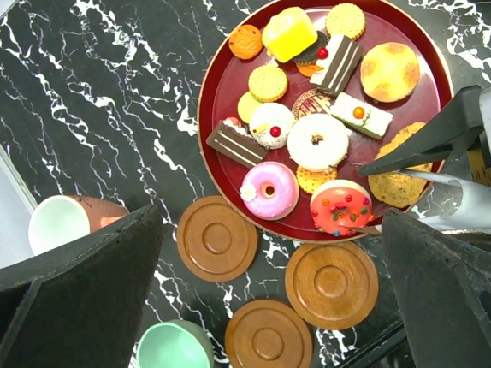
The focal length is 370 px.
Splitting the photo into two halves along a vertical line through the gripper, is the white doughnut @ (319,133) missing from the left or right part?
left
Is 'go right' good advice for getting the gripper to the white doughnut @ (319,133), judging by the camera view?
yes
